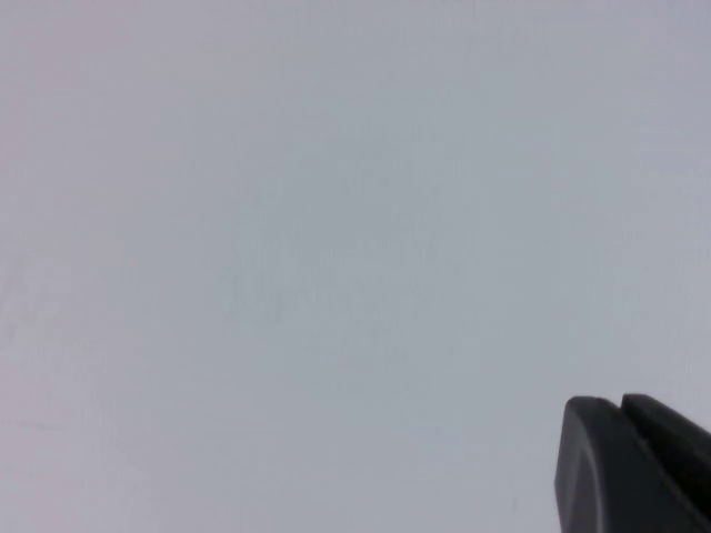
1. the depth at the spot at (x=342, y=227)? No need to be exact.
362 millimetres.
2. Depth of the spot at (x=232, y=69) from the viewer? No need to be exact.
370 millimetres.
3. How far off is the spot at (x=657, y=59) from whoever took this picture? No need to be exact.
368 millimetres.
